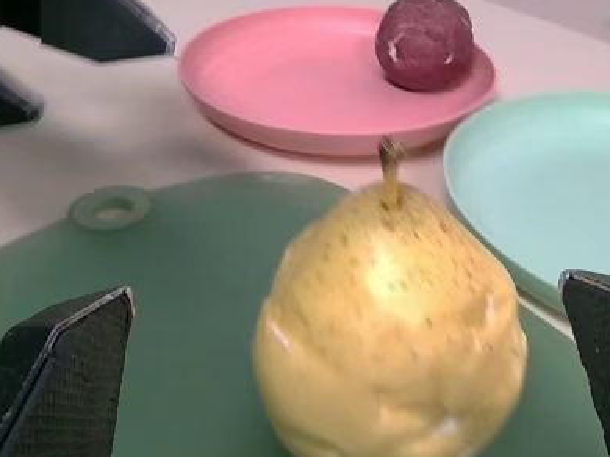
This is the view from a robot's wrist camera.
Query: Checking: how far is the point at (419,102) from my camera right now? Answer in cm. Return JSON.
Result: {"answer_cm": 38.6}
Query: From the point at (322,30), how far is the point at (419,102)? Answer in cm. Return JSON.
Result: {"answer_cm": 12.1}
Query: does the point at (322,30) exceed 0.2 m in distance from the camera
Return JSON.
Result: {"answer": true}
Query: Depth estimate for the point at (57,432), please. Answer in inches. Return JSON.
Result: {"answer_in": 2.7}
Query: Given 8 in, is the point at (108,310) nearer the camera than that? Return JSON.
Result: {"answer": true}
